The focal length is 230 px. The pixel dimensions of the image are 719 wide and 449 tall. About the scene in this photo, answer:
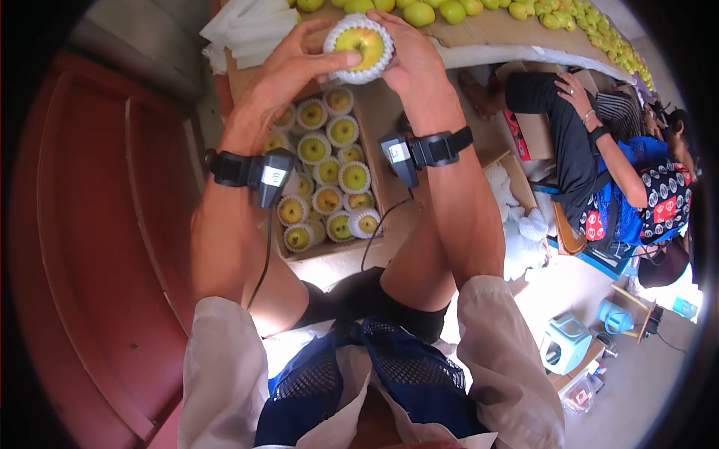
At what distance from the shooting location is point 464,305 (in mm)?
251

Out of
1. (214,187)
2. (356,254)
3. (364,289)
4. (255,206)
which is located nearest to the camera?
(214,187)

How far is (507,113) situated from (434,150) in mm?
816

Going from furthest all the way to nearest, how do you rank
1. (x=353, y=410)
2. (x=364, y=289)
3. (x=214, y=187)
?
(x=364, y=289) → (x=214, y=187) → (x=353, y=410)

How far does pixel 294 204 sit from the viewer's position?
566mm

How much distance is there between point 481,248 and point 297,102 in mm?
501

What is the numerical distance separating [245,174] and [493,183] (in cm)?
54.5

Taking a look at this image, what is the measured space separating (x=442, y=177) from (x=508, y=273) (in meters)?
0.603

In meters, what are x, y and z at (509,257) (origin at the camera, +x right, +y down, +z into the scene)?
(0.493, 0.080, 0.627)

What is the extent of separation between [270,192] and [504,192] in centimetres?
61.6

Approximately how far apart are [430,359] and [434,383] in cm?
5.8

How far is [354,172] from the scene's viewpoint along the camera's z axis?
52.8cm

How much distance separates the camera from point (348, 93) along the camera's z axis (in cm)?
48.3

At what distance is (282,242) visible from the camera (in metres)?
0.566

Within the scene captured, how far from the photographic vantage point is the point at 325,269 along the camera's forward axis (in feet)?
2.651

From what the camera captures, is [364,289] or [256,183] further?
[364,289]

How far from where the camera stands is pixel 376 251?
2.649 ft

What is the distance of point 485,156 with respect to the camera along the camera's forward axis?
691 mm

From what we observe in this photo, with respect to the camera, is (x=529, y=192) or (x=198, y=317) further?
(x=529, y=192)

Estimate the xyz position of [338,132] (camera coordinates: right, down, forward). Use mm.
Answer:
(-45, -242, 519)

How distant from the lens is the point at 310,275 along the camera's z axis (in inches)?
31.85

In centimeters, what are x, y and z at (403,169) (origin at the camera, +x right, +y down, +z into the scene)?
(5.4, -7.4, 26.0)

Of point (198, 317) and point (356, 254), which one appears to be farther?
point (356, 254)
